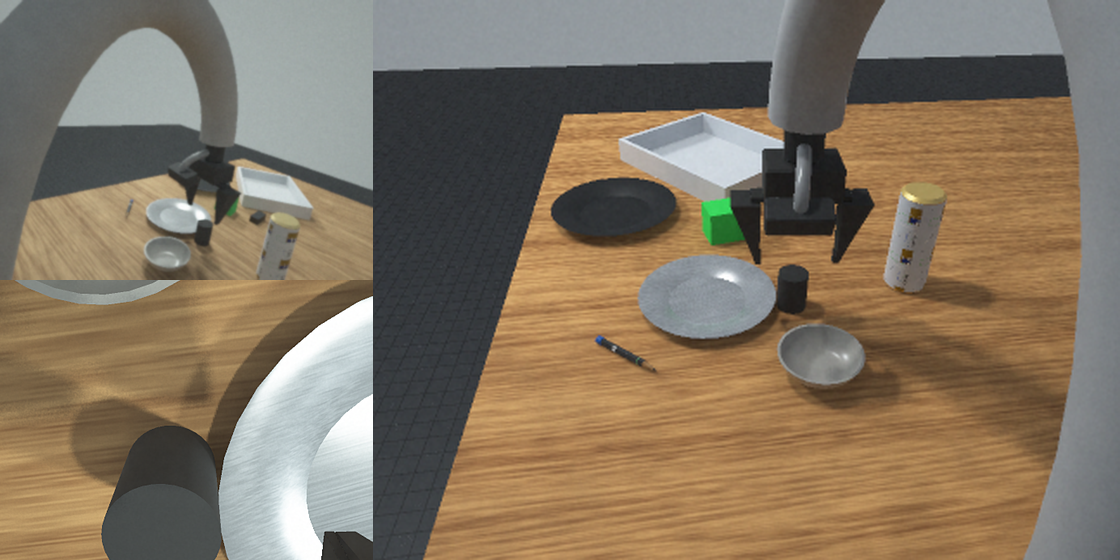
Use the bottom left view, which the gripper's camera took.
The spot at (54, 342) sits one hundred fifty-seven millimetres from the camera.
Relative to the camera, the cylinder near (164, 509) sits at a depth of one hundred twenty-five millimetres.
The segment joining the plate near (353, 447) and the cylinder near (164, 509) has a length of eighty-four millimetres.
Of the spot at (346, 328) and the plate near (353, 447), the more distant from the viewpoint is the plate near (353, 447).
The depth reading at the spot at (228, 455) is one hundred fifty-six millimetres.
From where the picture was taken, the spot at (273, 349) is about one hundred fifty-six millimetres away.
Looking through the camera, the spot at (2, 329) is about one hundred fifty-six millimetres away.
